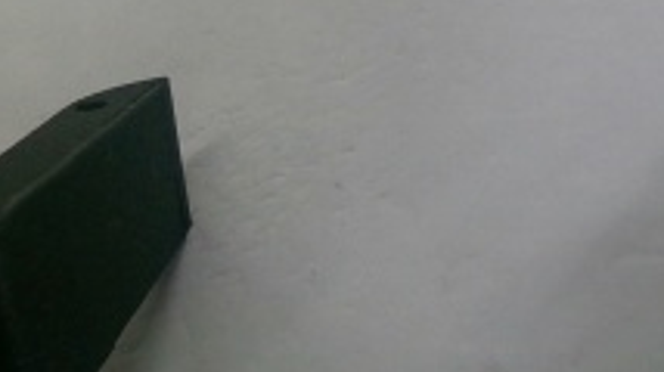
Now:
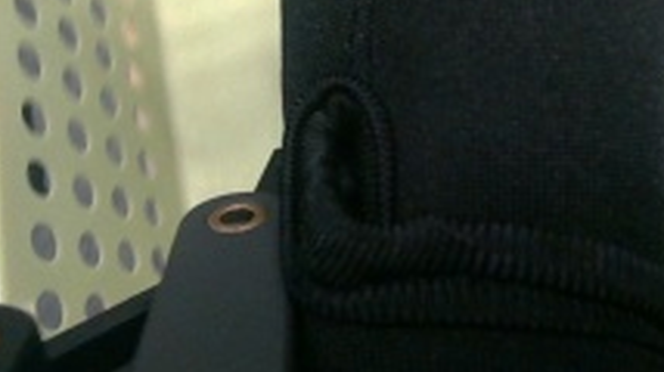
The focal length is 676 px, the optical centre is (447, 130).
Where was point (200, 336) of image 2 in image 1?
on the gripper
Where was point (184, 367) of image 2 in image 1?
on the gripper
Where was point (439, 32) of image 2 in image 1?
moved
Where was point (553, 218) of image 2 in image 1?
moved
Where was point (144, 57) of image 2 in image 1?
out of view
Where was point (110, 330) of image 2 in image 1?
on the gripper
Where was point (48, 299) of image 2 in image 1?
out of view
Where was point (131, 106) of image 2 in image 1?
out of view
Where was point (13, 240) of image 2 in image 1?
out of view
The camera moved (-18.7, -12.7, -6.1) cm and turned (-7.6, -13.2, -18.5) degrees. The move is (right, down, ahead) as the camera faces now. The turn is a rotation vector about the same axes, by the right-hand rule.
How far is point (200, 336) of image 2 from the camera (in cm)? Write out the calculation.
Match in image 1: it moves with the camera, so can't triangulate
Depth ≈ 6.1 cm
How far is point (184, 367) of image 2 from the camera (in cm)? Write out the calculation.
Match in image 1: it moves with the camera, so can't triangulate
Depth ≈ 5.7 cm
